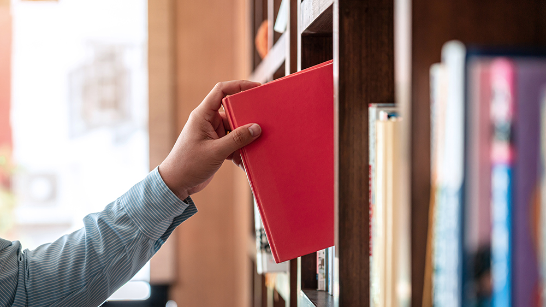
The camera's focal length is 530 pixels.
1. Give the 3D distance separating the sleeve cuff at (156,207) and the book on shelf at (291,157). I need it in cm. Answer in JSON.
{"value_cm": 22.3}
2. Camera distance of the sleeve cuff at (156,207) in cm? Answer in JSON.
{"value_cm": 69.0}
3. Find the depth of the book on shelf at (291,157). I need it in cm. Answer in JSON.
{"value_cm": 56.6}
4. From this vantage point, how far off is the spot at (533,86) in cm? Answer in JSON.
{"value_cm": 33.3}
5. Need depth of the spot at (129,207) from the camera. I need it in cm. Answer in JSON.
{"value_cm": 70.8}
